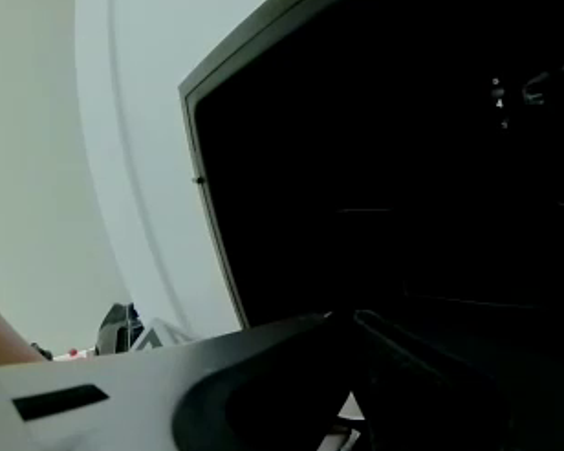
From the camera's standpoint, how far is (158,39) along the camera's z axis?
1.944 ft

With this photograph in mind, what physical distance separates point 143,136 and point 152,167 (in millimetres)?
77

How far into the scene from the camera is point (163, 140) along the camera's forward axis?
2.113ft

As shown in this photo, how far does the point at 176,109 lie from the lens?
0.634 m

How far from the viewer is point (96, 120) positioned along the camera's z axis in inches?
24.05

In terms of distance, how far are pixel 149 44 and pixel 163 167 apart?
308 mm

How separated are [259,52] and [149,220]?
1.926 ft

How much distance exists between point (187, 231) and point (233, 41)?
0.546 meters

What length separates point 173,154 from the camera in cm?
65.3

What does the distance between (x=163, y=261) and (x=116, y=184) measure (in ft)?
0.705

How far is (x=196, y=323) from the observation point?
0.730 meters

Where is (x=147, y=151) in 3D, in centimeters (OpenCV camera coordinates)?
(-32.8, -16.7, 64.4)

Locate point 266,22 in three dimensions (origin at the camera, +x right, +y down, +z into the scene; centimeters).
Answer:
(-1.8, -14.1, 16.8)

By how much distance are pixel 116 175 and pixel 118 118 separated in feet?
0.440

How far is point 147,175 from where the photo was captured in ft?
2.145

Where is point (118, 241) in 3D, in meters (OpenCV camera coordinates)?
(-0.403, 0.046, 0.670)

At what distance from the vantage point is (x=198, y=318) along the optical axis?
0.728 m

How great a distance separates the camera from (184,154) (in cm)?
65.6
